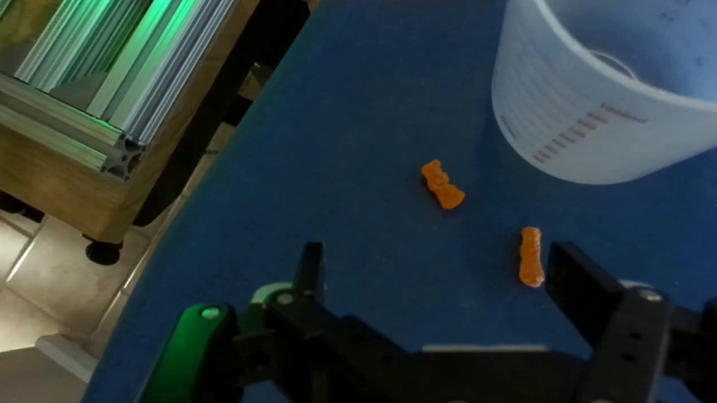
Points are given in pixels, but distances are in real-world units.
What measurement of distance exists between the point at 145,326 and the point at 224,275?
0.169ft

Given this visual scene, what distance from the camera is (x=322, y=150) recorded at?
0.24 meters

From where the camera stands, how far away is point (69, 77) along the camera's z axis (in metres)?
0.34

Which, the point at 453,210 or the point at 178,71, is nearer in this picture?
the point at 453,210

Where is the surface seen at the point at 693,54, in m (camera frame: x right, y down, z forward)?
(0.181, -0.080, 0.225)

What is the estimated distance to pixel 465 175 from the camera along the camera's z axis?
23.5cm

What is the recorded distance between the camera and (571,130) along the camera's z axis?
0.16 meters

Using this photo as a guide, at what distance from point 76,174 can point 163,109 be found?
9.4cm

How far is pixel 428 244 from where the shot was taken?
0.23m

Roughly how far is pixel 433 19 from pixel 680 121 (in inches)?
6.48

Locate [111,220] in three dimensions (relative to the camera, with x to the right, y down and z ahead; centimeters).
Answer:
(-21.0, 1.6, 35.4)

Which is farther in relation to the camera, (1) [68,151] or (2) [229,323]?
(1) [68,151]

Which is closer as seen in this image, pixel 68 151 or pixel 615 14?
pixel 615 14

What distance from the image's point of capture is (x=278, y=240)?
23.6 cm

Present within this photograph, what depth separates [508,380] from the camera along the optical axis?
0.09 m

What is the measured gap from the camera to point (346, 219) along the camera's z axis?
0.772ft

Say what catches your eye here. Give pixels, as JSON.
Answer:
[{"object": "clear measuring cup", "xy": [583, 128]}]

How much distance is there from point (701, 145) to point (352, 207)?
155 mm
